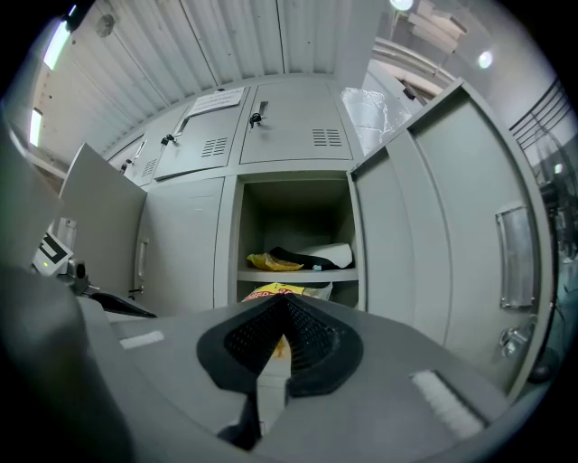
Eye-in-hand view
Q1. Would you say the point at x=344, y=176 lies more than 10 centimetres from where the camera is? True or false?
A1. True

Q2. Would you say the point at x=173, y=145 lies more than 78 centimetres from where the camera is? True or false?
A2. False

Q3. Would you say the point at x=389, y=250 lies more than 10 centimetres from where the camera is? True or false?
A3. True

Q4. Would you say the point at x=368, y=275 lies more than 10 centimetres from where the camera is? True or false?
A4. True

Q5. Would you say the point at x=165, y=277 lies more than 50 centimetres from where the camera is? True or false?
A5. False

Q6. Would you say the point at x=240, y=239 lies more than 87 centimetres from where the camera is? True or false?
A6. False

